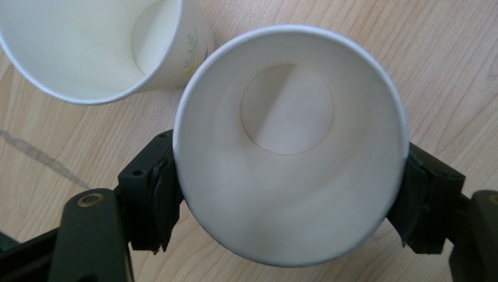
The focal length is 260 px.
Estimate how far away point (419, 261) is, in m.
0.163
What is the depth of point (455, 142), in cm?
15.1
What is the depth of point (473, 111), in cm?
14.7
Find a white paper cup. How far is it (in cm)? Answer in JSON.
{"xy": [291, 139], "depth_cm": 14.4}
